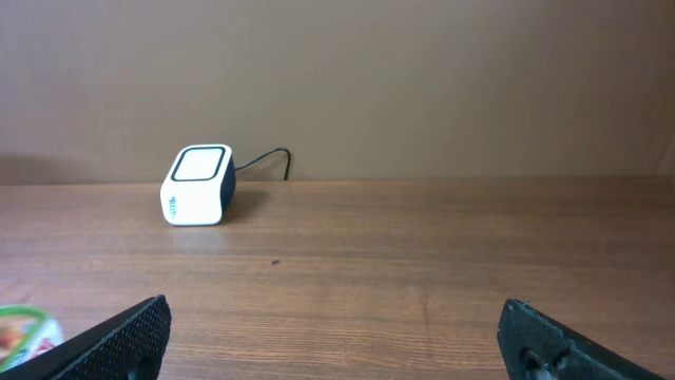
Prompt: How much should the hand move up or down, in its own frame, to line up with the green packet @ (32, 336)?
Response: 197 mm down

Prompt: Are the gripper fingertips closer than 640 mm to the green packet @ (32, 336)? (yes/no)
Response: Yes

